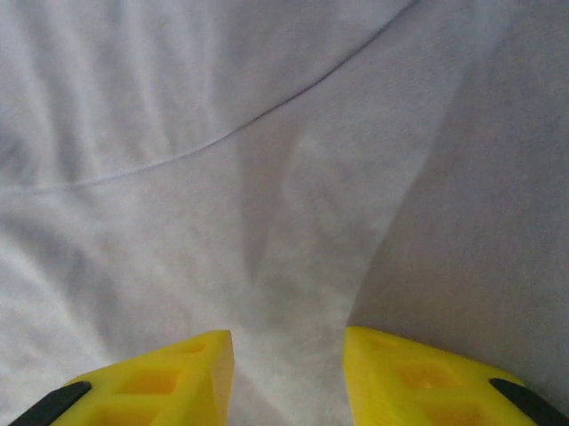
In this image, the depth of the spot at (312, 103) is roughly 7.9 centimetres.
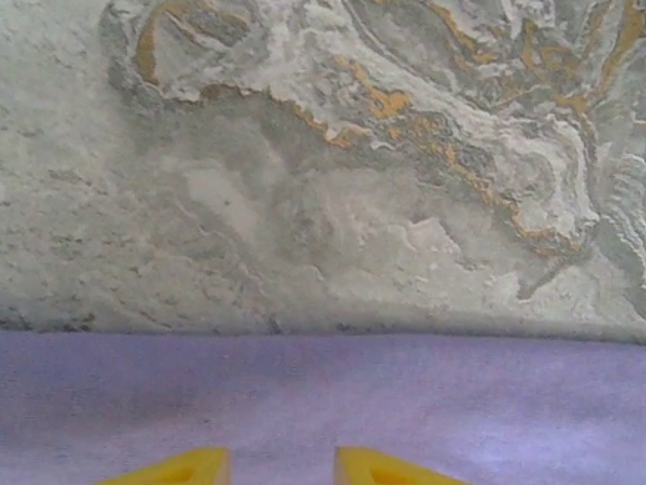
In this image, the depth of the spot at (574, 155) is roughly 12.3 centimetres.
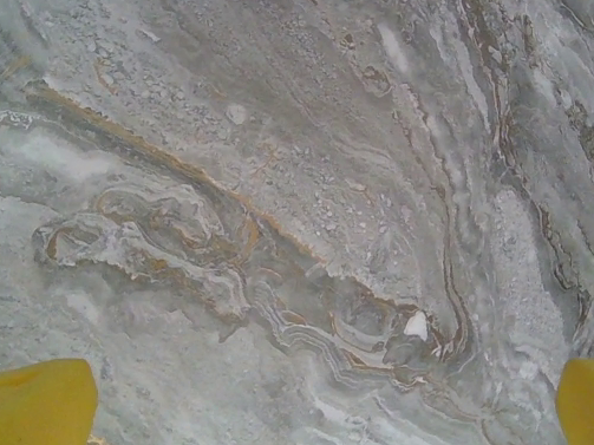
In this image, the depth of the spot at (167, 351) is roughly 22.7 centimetres.
